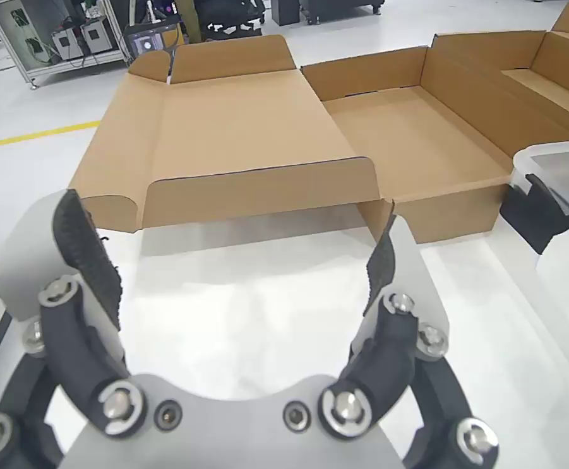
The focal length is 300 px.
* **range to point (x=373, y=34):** 2.75 m.
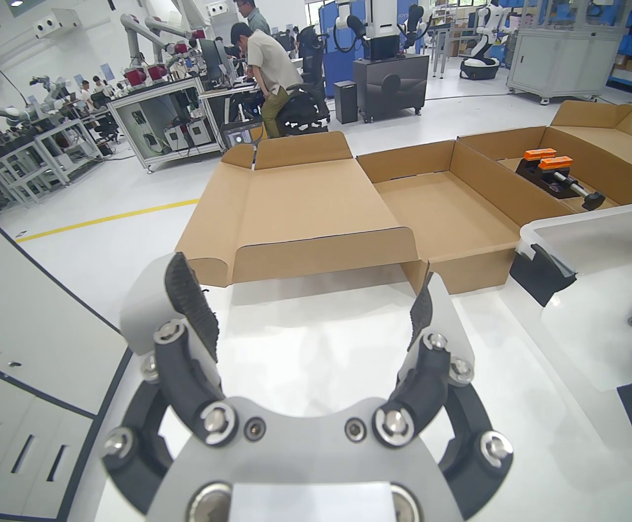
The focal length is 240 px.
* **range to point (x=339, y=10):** 2.53 m.
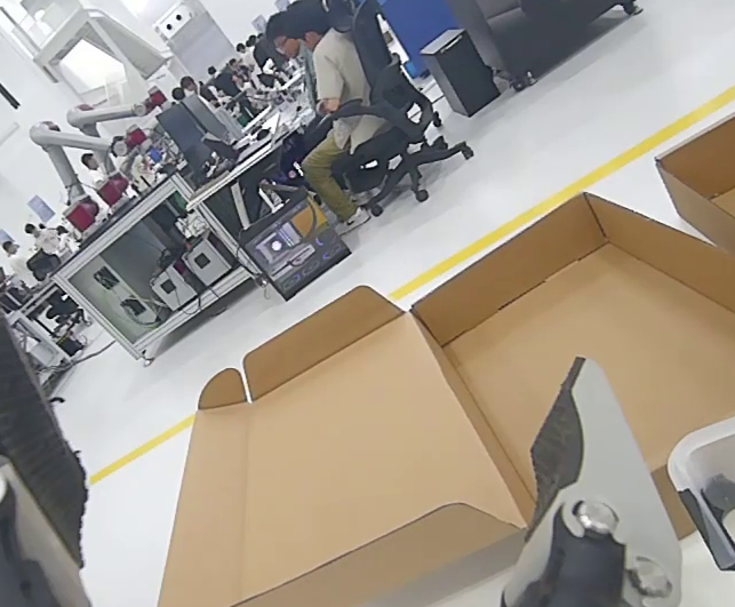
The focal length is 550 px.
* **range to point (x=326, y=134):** 3.52 m.
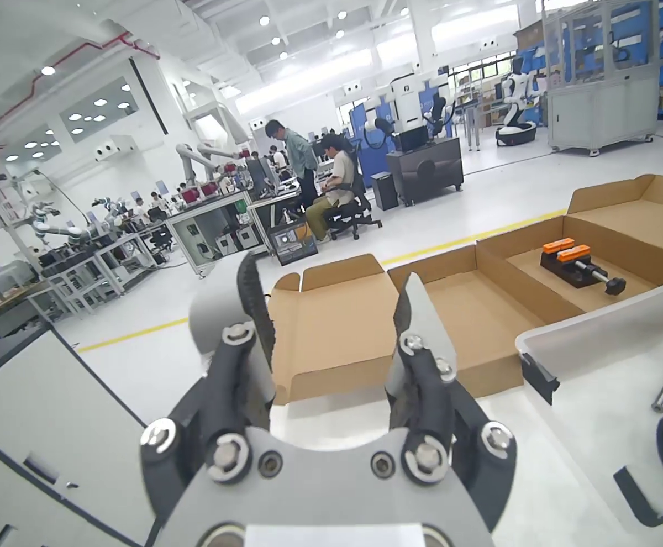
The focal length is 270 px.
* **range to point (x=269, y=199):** 3.05 m.
